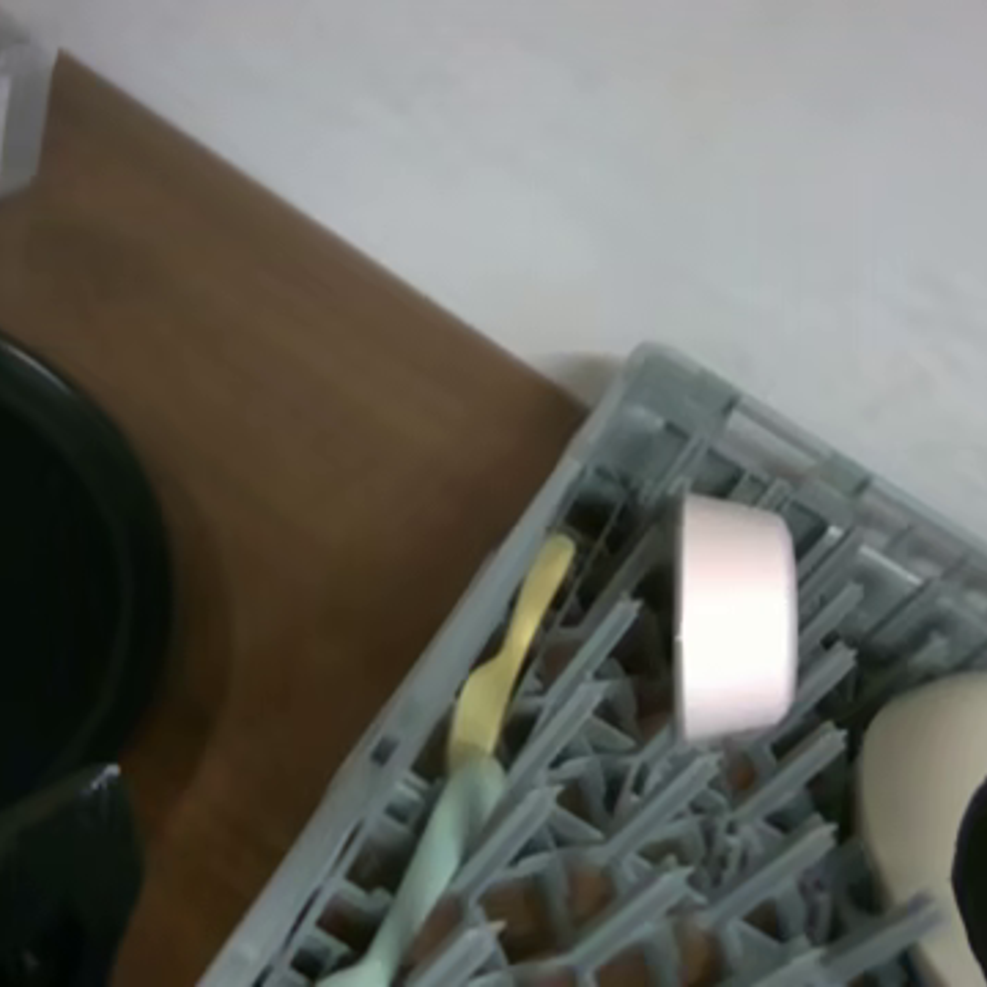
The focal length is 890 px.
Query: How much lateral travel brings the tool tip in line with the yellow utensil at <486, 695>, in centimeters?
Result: The left/right gap between the gripper fingers and the yellow utensil at <486, 695> measures 3.0 centimeters to the left.
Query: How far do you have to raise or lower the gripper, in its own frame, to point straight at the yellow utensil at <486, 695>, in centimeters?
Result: The up/down offset of the yellow utensil at <486, 695> from the tool axis, in gripper coordinates, is 18.0 centimeters down.
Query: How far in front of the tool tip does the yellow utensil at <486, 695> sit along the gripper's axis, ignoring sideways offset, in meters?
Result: Projected onto the approach axis, the distance from the fingertips to the yellow utensil at <486, 695> comes to 0.257 meters.
